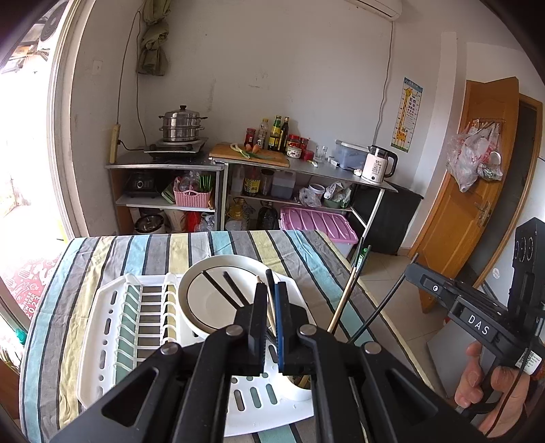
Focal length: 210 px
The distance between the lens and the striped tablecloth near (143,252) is 41 cm.
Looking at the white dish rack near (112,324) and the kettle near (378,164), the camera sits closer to the white dish rack.
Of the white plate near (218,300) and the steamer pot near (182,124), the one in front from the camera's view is the white plate.
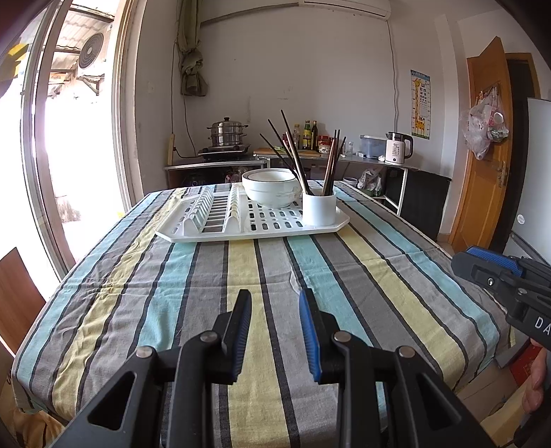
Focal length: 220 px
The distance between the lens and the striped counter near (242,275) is 29 cm.
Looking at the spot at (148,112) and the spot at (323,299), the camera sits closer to the spot at (323,299).
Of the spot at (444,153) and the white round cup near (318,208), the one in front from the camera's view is the white round cup near (318,208).
